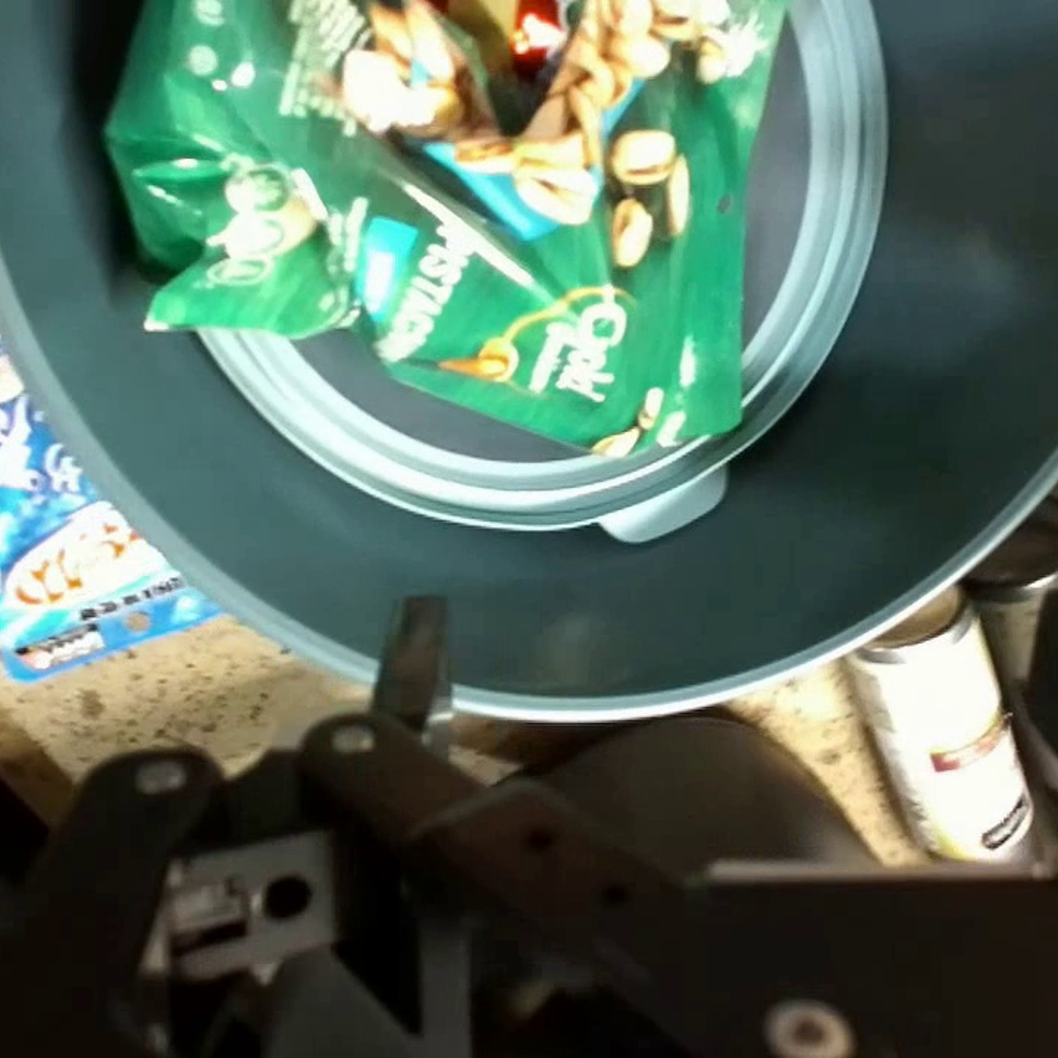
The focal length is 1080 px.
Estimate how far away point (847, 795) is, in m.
0.505
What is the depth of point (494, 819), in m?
0.095
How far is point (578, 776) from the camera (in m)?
0.413
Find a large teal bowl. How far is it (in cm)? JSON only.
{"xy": [1011, 293], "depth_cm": 30.5}
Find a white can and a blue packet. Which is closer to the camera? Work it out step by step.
White can: at (948, 735), depth ≈ 44.3 cm
Blue packet: at (41, 513), depth ≈ 34.1 cm
Depths: 34.1 < 44.3
Answer: blue packet
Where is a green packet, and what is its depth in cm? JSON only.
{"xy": [513, 322], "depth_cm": 27.0}
